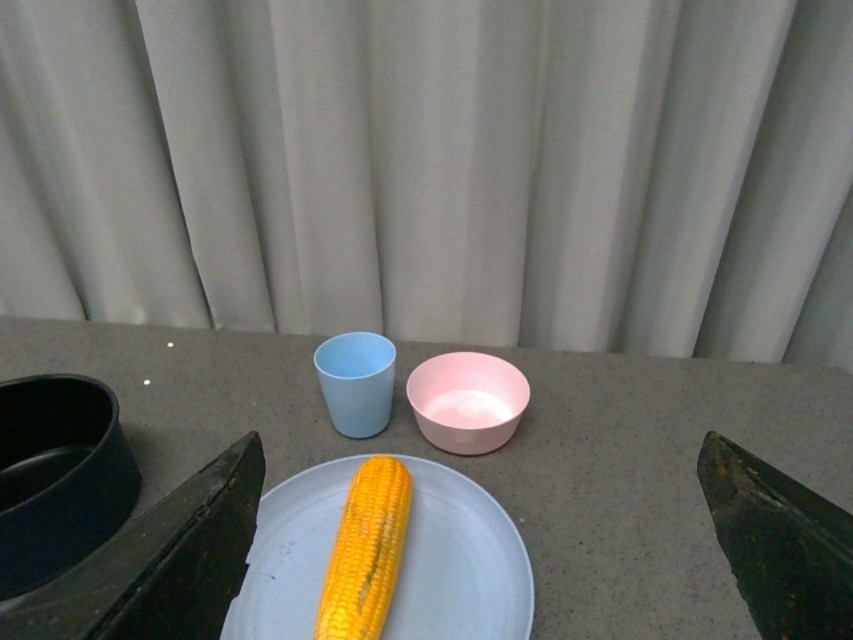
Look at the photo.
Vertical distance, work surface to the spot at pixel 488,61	31.9cm
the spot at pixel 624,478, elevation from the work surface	0.0cm
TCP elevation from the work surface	28.9cm
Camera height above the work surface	35.9cm
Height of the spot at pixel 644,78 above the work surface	30.5cm
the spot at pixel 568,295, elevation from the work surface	6.7cm
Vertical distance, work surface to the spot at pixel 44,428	3.1cm
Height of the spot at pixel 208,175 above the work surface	21.2cm
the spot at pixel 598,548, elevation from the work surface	0.0cm
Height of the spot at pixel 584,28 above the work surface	34.6cm
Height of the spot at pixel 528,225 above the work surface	14.6cm
